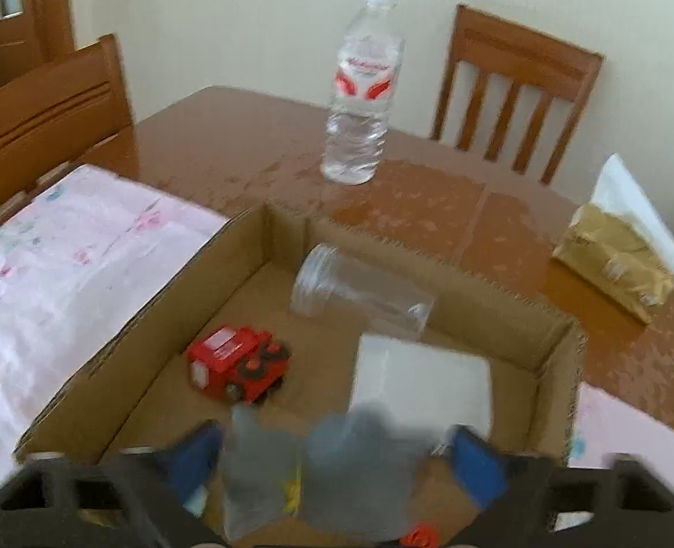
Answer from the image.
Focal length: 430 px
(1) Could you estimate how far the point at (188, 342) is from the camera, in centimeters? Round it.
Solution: 29 cm
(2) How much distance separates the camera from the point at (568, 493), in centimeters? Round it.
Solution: 7 cm
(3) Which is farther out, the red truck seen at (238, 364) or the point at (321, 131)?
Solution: the point at (321, 131)
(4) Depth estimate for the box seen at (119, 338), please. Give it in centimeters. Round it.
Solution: 22 cm
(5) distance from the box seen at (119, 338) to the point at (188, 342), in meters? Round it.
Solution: 0.07 m
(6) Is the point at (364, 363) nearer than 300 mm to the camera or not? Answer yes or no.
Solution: yes
